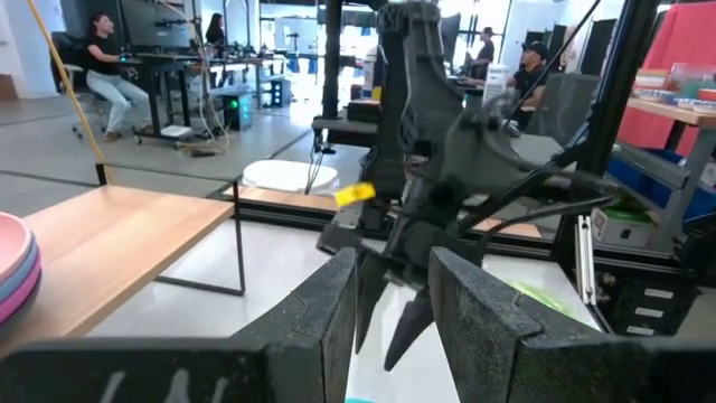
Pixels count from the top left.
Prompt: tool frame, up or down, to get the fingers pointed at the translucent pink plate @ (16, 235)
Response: down

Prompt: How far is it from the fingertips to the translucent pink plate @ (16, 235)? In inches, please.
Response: approx. 11.8 inches

